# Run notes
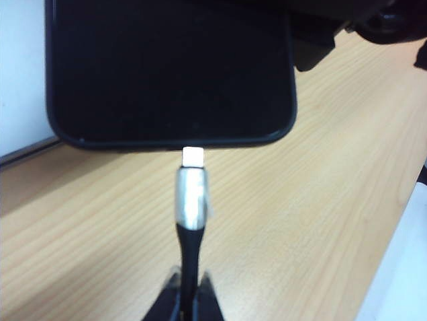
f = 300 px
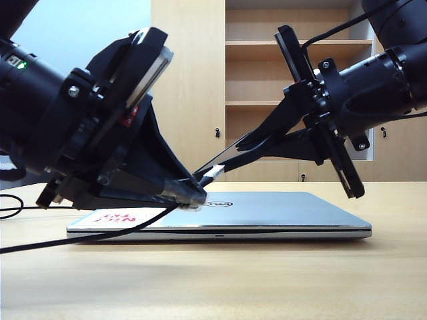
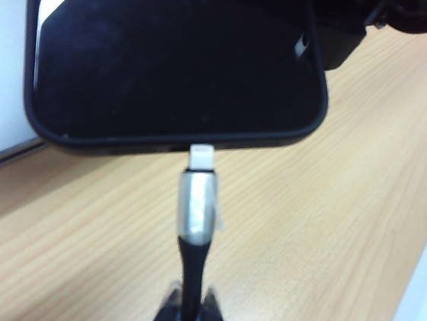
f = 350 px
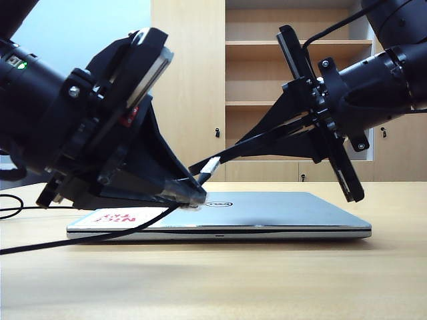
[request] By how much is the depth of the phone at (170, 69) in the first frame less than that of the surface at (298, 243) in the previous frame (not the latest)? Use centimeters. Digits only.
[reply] 11.8
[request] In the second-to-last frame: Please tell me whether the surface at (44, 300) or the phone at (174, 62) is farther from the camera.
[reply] surface at (44, 300)
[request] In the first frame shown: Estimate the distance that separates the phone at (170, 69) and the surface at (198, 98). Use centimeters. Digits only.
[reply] 1.3
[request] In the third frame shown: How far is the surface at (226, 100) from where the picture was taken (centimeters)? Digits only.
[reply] 8.8
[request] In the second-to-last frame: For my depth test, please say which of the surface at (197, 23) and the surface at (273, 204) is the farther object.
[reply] surface at (273, 204)
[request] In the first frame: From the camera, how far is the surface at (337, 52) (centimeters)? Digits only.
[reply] 39.2
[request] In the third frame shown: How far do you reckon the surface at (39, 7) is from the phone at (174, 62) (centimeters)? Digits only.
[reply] 3.6
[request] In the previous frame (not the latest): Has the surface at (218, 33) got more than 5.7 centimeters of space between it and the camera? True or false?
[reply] True.
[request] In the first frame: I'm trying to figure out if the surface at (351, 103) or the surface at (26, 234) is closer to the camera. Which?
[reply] surface at (26, 234)
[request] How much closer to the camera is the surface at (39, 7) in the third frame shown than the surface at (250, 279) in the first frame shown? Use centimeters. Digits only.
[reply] 9.6
